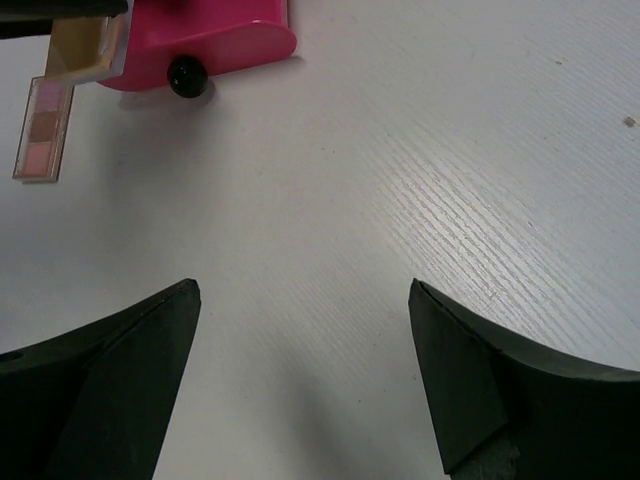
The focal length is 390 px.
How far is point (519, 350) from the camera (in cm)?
8.2
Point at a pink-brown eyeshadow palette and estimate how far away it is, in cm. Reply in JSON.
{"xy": [45, 124], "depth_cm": 37.0}
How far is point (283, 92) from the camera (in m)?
0.302
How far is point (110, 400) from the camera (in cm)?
8.7
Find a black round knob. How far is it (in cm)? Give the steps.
Location: (187, 75)
Opposite edges: (187, 56), (187, 97)
Size in pixels = 97 - 56 = 41 px
Real size ≈ 2.9 cm
Distance = focal length × real size / size in pixels = 390 × 2.9 / 41 = 27.6 cm
